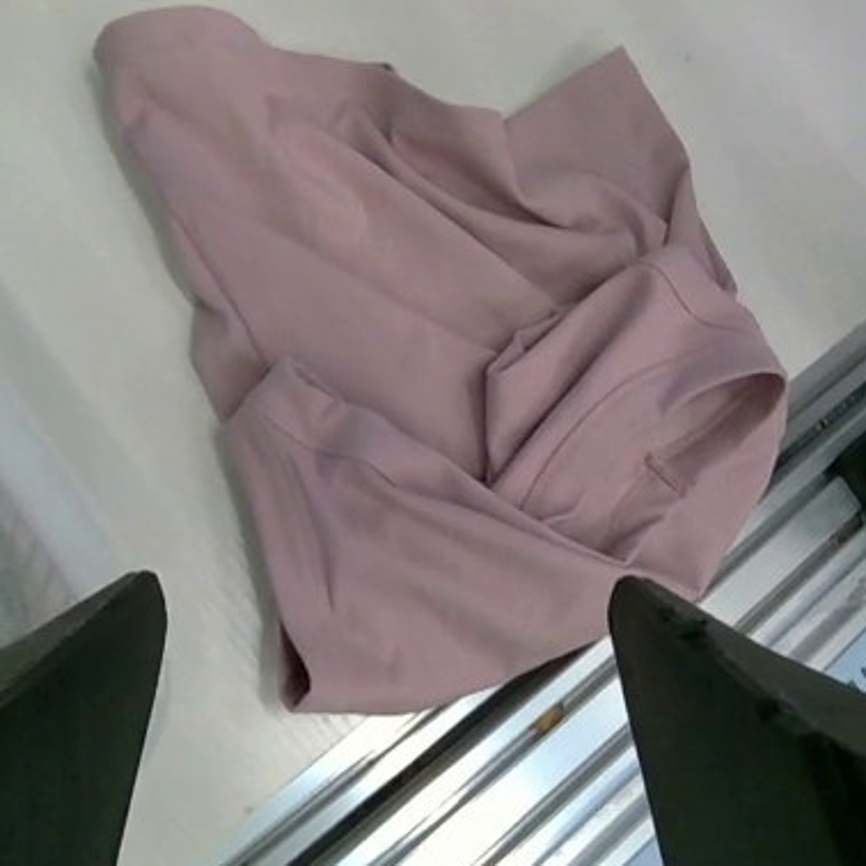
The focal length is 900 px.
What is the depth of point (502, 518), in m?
0.391
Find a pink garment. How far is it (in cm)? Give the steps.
Location: (491, 376)
Endpoints: (398, 75), (569, 650)
Apparent span = sqrt((569 - 398)^2 + (650 - 75)^2) = 600 px
Real span ≈ 29.2 cm
Distance = focal length * real span / apparent span = 900 * 29.2 / 600 = 43.8 cm
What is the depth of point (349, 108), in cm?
45.8
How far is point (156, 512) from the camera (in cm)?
39.4
